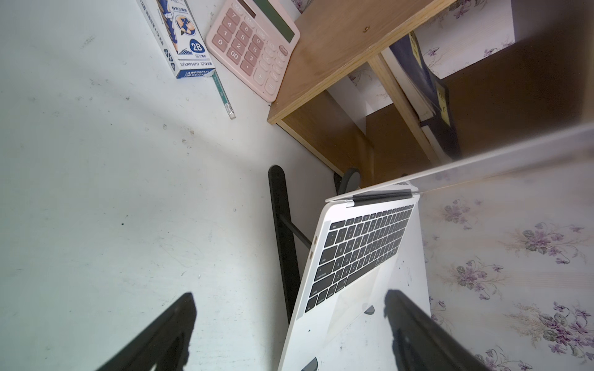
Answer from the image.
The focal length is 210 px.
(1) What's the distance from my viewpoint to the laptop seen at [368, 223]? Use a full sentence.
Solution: From the lens, the laptop seen at [368, 223] is about 25.3 centimetres away.
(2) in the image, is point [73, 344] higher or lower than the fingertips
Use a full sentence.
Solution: Point [73, 344] is lower in the image.
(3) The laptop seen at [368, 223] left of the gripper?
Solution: No
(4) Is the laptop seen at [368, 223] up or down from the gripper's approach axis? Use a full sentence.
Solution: In the tool frame, pointing straight at the laptop seen at [368, 223] requires the gripper to move down.
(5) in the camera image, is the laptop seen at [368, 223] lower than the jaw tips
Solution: No.
